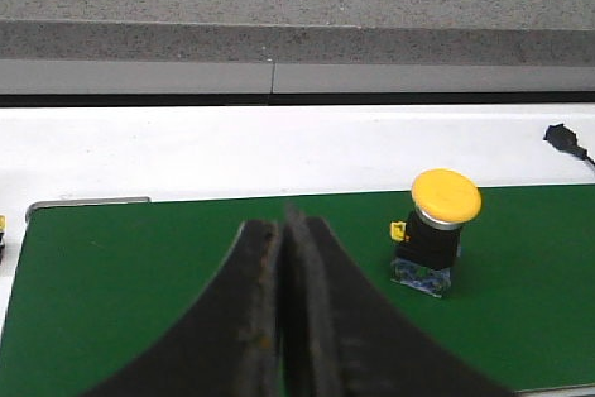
### How wide is the yellow button at [444, 192] where the fingers would close on it? Reply in plain English.
I'd say 3.8 centimetres.

### Along the viewing direction, how far away is the yellow button at [444, 192]? Reply in plain English.
35.0 centimetres or so.

